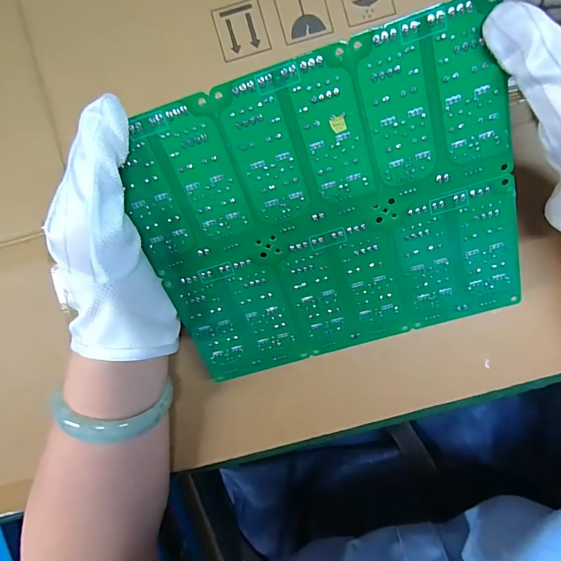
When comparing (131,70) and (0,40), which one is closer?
(131,70)

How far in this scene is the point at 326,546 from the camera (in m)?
0.30

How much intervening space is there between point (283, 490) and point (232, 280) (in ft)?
0.97

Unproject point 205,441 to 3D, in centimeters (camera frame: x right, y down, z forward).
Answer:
(-5.6, 12.0, 29.3)

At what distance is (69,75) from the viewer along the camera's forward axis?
31.2cm

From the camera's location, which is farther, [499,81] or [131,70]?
[131,70]

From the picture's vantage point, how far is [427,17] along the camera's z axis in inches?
6.27

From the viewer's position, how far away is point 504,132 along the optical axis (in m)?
0.18

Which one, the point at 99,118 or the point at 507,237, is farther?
the point at 507,237

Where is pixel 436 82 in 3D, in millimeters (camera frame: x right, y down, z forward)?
(76, -97, 173)

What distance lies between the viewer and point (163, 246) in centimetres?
22.1

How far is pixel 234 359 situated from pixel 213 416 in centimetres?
6.1

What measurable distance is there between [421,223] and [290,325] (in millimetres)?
104

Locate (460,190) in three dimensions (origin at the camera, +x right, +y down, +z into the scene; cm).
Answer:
(10.0, -5.0, 20.0)

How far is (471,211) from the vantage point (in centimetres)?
20.5

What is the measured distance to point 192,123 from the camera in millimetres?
186

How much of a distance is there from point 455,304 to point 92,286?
21.1cm

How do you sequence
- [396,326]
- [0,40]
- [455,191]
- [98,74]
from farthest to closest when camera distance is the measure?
[0,40] > [98,74] > [396,326] > [455,191]

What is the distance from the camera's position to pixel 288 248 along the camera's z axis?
0.22 m

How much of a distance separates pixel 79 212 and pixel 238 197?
78 mm

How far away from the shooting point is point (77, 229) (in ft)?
0.59

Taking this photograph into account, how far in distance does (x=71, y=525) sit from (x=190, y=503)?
712 mm

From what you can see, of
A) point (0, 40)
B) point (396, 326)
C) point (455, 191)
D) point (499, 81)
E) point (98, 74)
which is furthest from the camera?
point (0, 40)
